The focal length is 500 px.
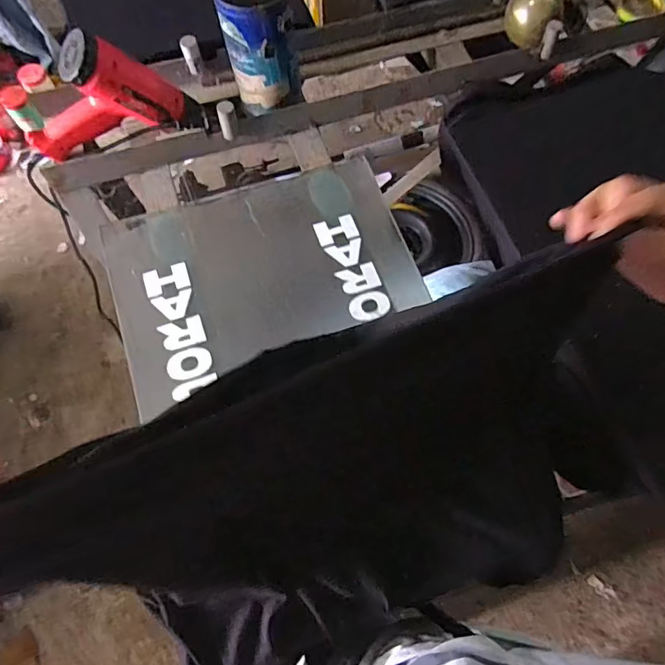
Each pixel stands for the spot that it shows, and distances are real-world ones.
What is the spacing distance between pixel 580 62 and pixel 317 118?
50.3 cm

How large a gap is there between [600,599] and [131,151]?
154.5cm

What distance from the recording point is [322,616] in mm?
518

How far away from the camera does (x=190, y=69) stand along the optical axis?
2.854ft

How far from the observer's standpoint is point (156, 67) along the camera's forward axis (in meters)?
0.869

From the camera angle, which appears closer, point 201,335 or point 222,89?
point 201,335

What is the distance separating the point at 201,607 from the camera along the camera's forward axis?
0.495 metres

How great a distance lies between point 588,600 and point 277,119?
143.3 centimetres

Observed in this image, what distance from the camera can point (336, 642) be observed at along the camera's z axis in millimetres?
517

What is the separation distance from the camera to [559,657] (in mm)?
385

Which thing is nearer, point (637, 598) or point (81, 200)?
point (81, 200)

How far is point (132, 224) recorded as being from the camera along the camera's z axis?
0.767 m

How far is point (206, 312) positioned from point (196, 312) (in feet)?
0.045

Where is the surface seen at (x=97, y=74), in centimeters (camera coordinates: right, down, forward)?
(-30.7, -33.9, 72.1)

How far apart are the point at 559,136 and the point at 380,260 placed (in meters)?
0.533

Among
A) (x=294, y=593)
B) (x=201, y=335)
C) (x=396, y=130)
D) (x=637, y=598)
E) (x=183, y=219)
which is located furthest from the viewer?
(x=396, y=130)

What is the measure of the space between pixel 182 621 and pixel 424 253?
105.7 centimetres

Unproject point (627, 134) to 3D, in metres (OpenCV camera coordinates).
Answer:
(0.556, -0.369, 0.927)

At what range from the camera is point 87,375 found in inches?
67.16

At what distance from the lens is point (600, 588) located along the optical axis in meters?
1.301

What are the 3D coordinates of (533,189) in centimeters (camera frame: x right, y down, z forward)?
(41.2, -28.8, 101.1)

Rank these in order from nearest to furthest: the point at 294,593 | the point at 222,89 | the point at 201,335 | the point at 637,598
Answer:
1. the point at 294,593
2. the point at 201,335
3. the point at 222,89
4. the point at 637,598

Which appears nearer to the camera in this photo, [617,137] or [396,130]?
[617,137]
